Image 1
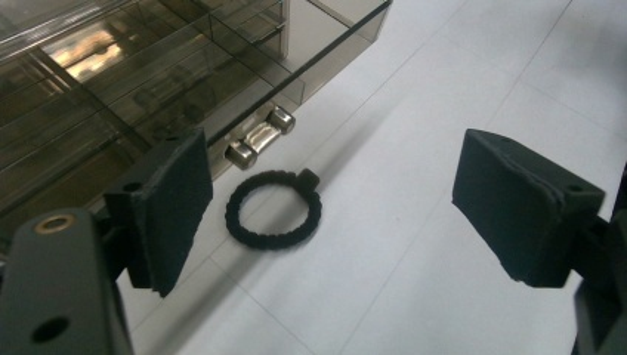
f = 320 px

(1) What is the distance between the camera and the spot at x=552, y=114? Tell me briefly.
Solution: Looks like 28.5 centimetres.
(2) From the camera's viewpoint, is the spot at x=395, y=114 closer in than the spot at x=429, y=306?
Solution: No
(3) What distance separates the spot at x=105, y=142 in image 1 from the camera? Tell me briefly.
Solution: About 18.0 centimetres.
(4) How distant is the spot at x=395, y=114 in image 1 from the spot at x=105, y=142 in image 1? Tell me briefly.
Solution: Looks like 20.5 centimetres.
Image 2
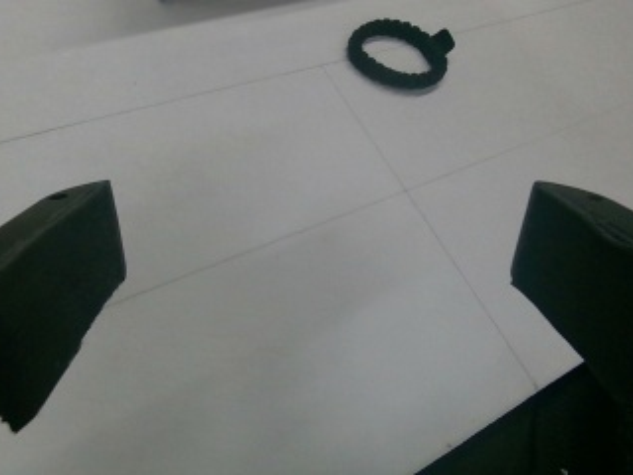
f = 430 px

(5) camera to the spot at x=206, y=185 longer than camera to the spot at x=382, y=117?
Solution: No
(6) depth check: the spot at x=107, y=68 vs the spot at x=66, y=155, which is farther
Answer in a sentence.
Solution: The spot at x=107, y=68 is more distant.
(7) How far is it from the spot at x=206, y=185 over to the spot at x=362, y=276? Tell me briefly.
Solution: 8.2 centimetres
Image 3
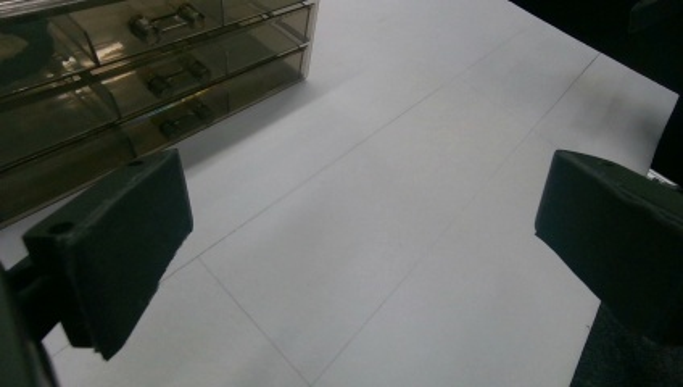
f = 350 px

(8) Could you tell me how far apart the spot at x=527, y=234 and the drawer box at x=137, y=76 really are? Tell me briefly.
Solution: Close to 27.3 centimetres.
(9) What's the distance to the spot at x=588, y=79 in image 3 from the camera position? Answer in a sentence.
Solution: That's 41.8 centimetres.
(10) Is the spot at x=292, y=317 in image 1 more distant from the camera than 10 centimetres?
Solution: Yes
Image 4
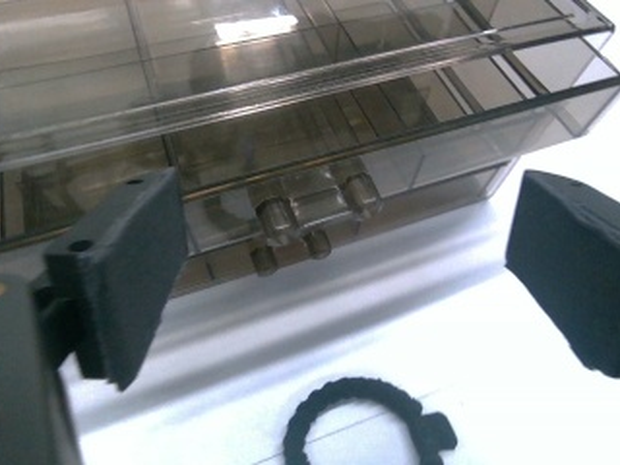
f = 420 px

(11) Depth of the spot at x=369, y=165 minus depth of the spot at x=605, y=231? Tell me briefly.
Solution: 8.3 centimetres, approximately.
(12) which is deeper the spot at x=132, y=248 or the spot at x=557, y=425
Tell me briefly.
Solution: the spot at x=557, y=425
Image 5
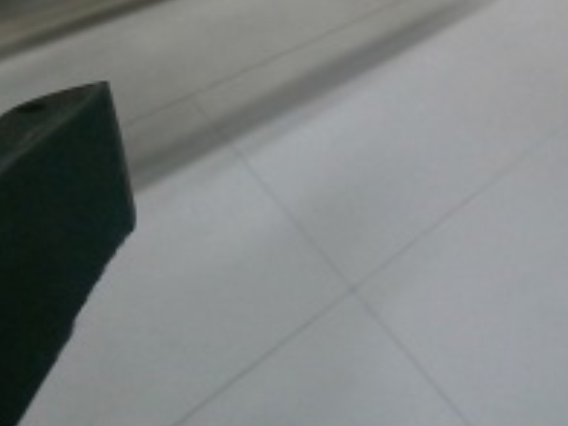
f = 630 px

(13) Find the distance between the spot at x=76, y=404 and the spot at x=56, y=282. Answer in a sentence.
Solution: My estimate is 10.9 centimetres.
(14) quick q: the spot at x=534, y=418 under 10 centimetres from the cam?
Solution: No
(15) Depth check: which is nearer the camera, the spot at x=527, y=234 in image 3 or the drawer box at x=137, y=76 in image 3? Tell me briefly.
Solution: Looks like the drawer box at x=137, y=76 in image 3.
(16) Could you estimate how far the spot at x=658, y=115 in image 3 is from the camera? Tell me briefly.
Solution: 40.4 centimetres, roughly.
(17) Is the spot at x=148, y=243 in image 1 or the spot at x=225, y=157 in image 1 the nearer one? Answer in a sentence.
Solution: The spot at x=148, y=243 in image 1 sits closer.
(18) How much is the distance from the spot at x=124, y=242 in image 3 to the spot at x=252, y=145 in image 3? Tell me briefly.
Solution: Around 19.0 centimetres.
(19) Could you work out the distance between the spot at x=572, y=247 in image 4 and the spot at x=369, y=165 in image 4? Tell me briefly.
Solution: approx 8.6 centimetres
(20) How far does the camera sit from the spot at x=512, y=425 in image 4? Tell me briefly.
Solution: 17.0 centimetres from the camera.
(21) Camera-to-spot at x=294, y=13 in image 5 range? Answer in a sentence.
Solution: The depth is 26.0 centimetres.
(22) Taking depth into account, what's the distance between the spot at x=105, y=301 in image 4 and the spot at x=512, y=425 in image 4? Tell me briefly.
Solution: About 16.8 centimetres apart.
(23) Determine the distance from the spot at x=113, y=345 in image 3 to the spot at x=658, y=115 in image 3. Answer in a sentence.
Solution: That's roughly 54.8 centimetres.
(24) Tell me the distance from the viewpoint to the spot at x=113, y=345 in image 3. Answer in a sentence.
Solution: The spot at x=113, y=345 in image 3 sits about 6.2 centimetres away.
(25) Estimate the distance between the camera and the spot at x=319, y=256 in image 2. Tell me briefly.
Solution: Depth: 19.0 centimetres.
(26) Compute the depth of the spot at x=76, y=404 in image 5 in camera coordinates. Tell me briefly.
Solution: About 17.7 centimetres from the camera.
